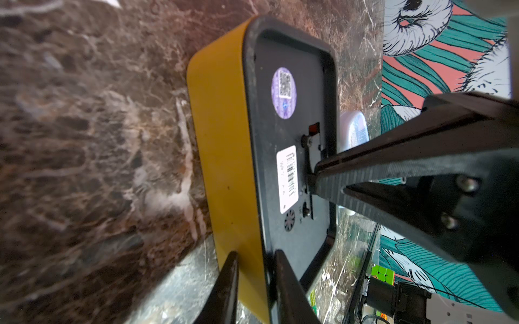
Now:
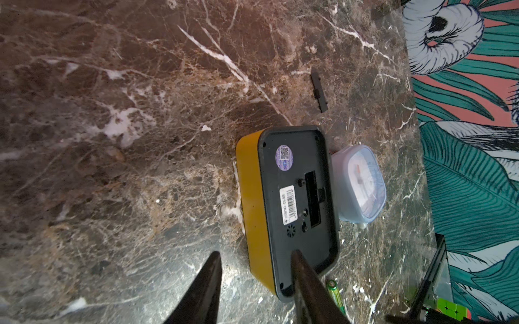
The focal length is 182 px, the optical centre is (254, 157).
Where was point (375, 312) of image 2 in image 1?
[335, 293]
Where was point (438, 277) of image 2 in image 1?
[374, 246]
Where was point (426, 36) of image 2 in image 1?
[400, 14]
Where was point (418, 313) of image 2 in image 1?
[362, 283]
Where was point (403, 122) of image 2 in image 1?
[373, 100]
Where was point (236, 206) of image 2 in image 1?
[181, 190]
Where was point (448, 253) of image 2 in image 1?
[381, 225]
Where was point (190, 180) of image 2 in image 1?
[48, 126]
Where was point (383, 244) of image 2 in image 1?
[347, 224]
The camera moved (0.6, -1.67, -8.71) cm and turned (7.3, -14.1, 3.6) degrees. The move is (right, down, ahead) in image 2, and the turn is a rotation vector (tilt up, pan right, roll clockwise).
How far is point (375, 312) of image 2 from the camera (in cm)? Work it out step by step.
Same point in image 1: (335, 293)
Lens distortion: small, but non-square pixels can throw off triangulation
Depth ≈ 32.9 cm
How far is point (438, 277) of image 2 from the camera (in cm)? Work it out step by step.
Same point in image 1: (374, 246)
Lens distortion: small, but non-square pixels can throw off triangulation
Depth ≈ 53.7 cm
